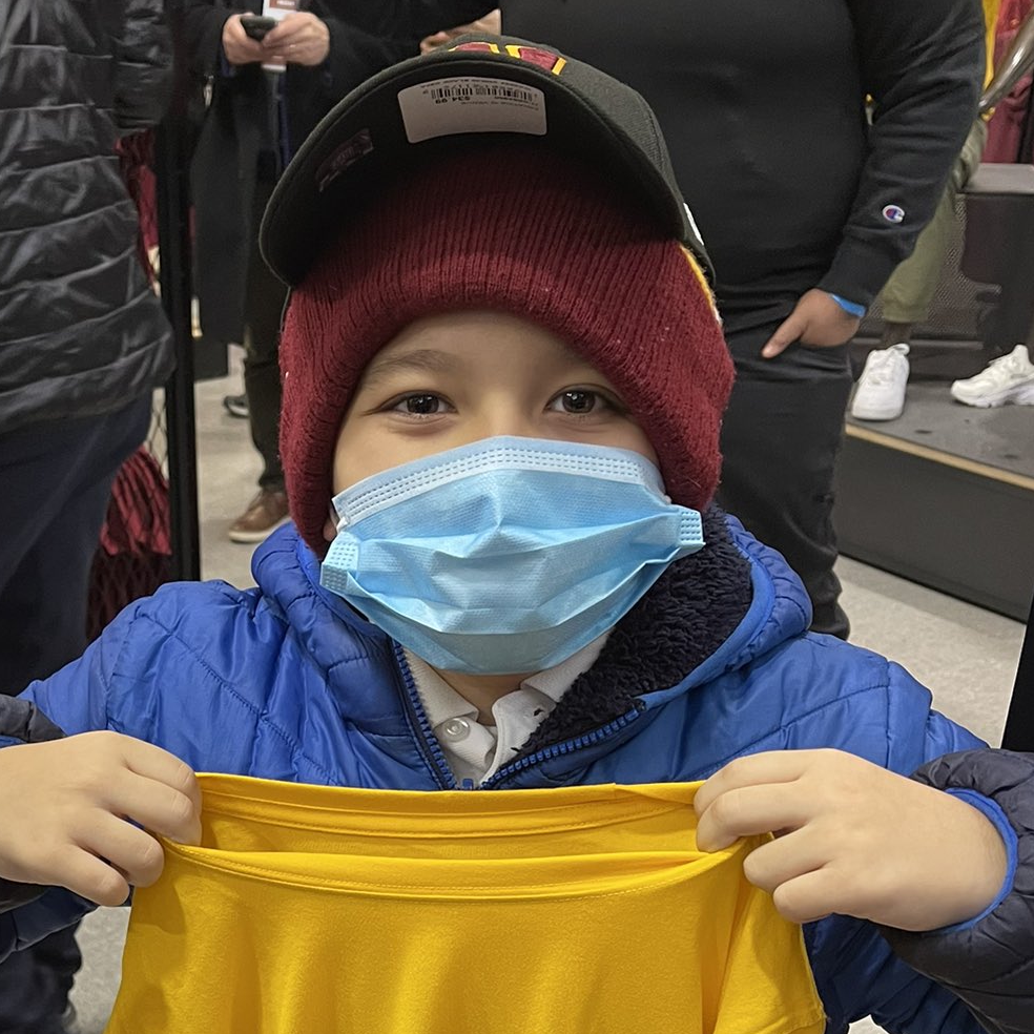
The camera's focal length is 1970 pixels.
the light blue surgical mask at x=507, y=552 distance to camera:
28.8 in
